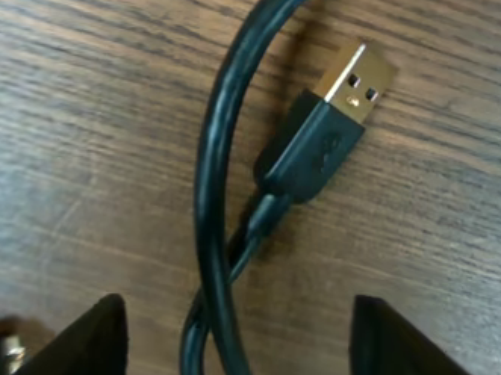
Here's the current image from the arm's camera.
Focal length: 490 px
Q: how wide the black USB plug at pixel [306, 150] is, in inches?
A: 0.6
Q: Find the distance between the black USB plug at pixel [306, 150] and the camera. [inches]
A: 3.7
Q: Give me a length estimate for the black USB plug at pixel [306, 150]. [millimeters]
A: 34
